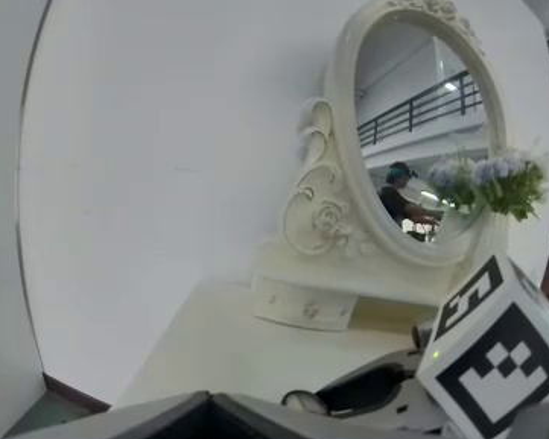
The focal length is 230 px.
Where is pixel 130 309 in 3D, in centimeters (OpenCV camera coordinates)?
(-40.8, 24.6, 53.0)

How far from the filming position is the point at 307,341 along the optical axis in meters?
0.331

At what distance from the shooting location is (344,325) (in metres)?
0.383

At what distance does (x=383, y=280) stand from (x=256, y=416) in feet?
1.626

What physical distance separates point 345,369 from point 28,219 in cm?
96.5

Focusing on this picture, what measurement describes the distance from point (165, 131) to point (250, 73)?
238 millimetres

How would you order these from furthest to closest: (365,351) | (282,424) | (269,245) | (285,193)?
(285,193) > (269,245) > (365,351) > (282,424)

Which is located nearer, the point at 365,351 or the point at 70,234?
the point at 365,351

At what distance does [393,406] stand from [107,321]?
2.441 feet

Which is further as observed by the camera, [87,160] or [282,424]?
[87,160]

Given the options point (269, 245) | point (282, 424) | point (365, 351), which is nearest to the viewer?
point (282, 424)

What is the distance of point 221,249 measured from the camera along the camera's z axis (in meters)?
0.534

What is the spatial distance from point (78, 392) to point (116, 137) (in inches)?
39.30

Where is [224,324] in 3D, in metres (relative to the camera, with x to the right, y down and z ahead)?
(-0.073, 0.162, 0.324)

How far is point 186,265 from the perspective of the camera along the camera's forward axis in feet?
1.749

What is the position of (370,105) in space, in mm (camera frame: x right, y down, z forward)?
(217, -256, 517)

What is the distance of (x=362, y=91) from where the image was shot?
1.680 ft

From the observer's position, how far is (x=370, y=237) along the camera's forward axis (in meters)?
0.497

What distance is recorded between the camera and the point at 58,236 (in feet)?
1.670

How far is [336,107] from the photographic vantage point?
46.2 cm

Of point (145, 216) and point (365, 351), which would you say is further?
point (145, 216)

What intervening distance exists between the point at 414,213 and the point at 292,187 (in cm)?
30.7

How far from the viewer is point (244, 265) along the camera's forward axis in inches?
21.19
